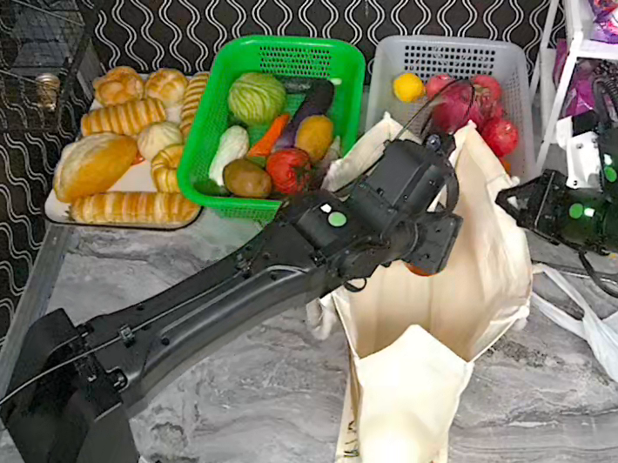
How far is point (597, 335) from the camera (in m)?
0.871
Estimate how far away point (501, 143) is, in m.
1.040
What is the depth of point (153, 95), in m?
1.176
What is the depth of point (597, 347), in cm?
86.5
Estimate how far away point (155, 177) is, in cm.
105.9
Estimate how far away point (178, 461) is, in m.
0.824
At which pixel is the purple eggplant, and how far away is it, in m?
(318, 91), 1.175 m
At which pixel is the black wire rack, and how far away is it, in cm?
(12, 50), 94.0 cm
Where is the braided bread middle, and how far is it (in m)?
(117, 117), 1.130 m
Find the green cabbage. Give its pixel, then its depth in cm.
(253, 97), 110.1 cm
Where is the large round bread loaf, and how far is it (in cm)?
(84, 164), 104.0 cm
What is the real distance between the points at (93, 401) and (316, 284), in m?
0.184
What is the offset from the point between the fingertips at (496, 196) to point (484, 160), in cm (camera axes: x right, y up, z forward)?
-1.0, 4.2, 2.7
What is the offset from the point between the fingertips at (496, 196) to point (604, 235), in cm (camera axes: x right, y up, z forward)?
7.7, -2.9, -14.1
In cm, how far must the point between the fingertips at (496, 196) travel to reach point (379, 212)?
22.1
